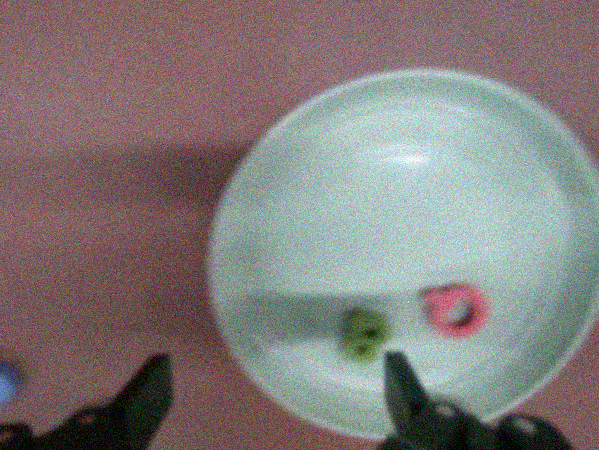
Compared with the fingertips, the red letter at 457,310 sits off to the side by 100 mm to the right.
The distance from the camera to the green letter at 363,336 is 209 mm.
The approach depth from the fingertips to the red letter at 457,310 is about 43 mm.
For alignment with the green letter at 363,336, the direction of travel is right.
